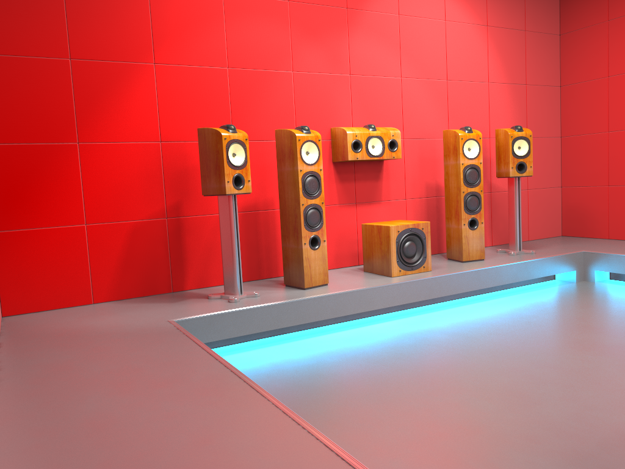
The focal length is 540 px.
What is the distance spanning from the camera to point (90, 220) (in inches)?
132

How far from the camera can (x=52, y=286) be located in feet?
10.8

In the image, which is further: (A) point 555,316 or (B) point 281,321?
(A) point 555,316

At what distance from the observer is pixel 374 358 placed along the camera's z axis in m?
2.85

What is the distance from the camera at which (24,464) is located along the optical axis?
140 cm

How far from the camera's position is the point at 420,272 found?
3873 mm

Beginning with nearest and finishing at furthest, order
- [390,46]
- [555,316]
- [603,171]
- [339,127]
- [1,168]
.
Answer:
[1,168], [555,316], [339,127], [390,46], [603,171]

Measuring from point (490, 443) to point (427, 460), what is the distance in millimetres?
253

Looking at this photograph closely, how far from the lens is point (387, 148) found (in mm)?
4139

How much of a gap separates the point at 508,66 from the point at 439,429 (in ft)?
13.2

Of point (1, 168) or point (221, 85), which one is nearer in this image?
point (1, 168)

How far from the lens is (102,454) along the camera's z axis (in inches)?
56.5

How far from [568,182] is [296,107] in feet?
10.1

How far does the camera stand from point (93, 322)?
2922 mm

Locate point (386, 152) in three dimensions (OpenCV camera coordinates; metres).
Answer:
(0.57, -0.63, 4.14)

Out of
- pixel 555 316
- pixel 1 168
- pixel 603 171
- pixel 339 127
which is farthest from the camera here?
pixel 603 171

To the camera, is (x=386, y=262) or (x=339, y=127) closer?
(x=386, y=262)

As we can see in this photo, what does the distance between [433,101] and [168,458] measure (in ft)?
12.9

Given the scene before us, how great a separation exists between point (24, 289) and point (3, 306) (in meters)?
0.14

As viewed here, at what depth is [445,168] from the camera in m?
4.34

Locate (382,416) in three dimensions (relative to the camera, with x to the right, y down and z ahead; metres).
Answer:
(0.28, 0.72, 2.14)

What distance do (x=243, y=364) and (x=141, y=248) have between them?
1.16 metres

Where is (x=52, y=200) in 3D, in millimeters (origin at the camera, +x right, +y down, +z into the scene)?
(-1560, -203, 3250)
